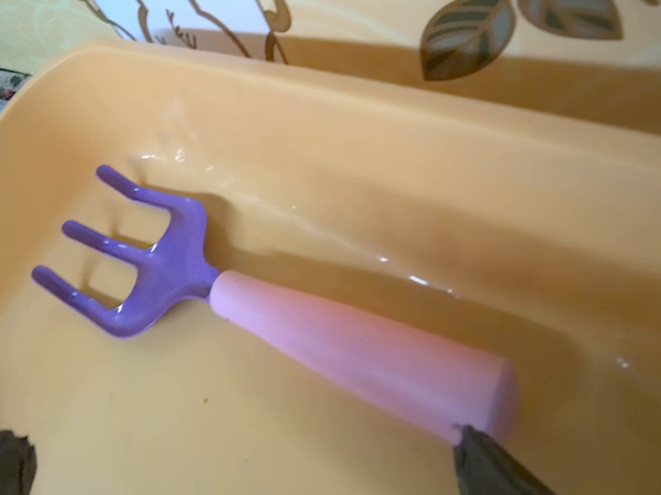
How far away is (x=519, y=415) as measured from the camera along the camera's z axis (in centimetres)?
14.4

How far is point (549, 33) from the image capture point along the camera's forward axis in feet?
0.55

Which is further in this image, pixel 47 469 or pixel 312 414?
pixel 47 469

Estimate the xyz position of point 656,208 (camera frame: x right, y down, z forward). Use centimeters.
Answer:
(7.3, -1.0, 12.3)

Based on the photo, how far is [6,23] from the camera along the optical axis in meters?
0.31

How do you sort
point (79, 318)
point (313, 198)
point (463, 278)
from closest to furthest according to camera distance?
point (463, 278) < point (313, 198) < point (79, 318)

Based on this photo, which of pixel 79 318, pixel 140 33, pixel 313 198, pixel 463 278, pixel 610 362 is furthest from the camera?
pixel 140 33

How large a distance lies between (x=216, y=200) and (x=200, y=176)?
0.056ft

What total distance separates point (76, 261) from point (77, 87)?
9.1 cm

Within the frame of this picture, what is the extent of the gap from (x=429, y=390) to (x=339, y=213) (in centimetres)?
7.0

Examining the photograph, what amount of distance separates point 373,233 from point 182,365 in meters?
0.09

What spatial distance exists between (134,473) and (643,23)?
0.23 meters

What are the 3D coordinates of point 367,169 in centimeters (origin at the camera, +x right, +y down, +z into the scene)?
(1.2, -2.7, 16.5)

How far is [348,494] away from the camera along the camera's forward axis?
0.15 meters

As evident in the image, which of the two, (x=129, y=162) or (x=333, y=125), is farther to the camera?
(x=129, y=162)

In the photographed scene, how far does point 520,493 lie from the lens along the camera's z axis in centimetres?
8.5

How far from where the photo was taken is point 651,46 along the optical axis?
0.16 m

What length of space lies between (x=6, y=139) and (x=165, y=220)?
0.311 feet

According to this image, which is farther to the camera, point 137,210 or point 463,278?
point 137,210

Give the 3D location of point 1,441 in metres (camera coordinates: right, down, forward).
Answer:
(-0.065, 0.037, 0.080)

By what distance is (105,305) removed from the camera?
0.21 meters

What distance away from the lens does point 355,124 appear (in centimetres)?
15.5

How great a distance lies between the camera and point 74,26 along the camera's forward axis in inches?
10.78
